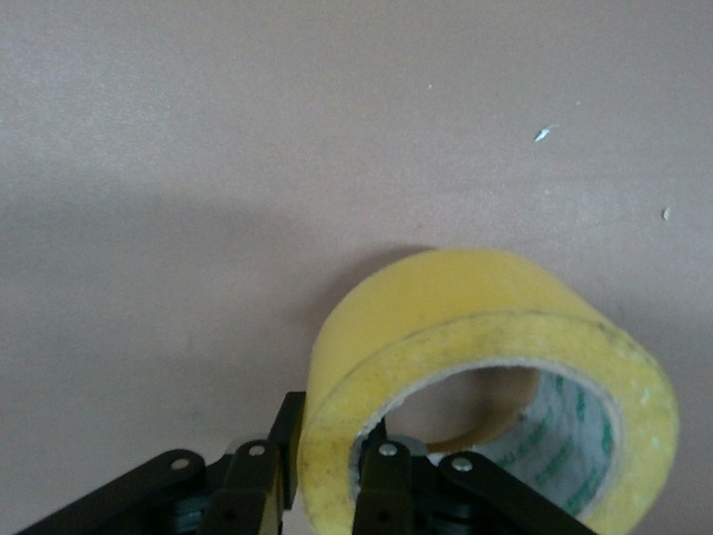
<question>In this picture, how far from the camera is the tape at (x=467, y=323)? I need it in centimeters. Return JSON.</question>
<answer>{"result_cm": 11.1}</answer>
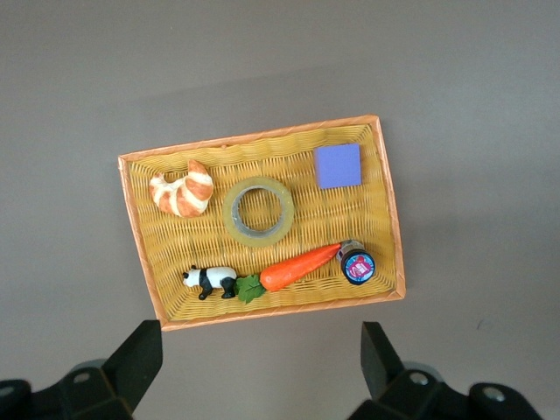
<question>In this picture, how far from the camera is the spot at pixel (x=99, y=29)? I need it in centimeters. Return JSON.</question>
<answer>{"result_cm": 53.9}</answer>
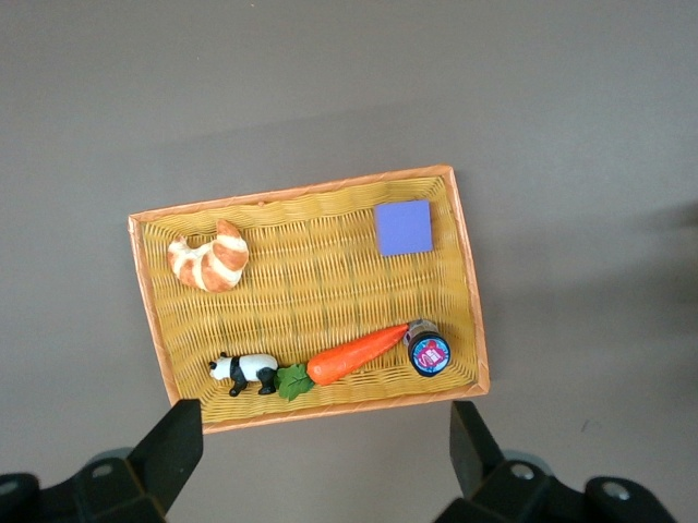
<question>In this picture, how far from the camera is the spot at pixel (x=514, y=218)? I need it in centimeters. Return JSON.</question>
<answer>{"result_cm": 55.9}</answer>
